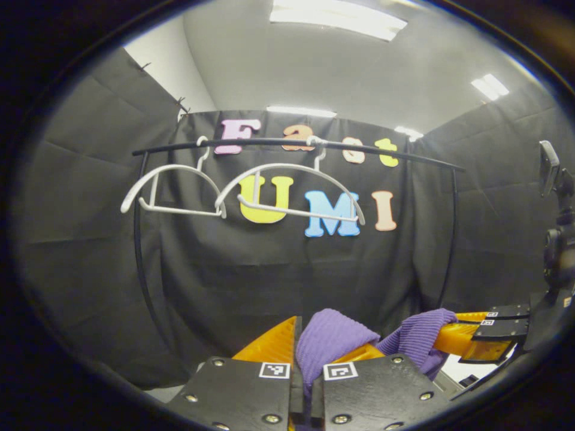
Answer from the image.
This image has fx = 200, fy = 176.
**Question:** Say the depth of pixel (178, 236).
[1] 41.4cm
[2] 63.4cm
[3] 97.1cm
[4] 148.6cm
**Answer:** [3]

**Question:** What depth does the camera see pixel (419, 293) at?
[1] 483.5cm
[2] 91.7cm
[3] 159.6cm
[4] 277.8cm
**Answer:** [2]

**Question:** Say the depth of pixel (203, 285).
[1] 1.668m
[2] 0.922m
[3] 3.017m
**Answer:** [2]

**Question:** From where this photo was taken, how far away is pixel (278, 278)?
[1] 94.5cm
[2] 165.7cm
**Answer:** [1]

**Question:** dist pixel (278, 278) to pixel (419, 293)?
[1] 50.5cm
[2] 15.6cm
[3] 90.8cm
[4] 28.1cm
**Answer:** [3]

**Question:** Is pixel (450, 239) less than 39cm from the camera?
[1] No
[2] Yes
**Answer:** [1]

